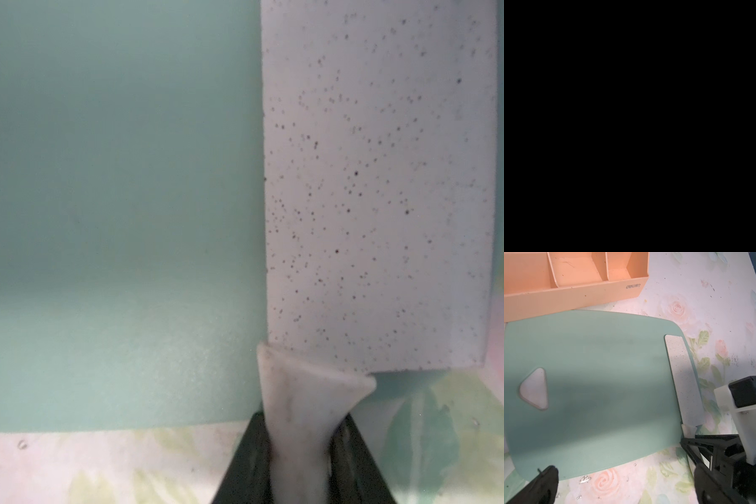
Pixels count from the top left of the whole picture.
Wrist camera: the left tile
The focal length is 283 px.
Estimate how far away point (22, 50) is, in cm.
9.0
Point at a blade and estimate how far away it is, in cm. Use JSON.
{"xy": [375, 174], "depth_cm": 8.7}
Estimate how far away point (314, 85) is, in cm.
8.6
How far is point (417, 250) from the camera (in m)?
0.088
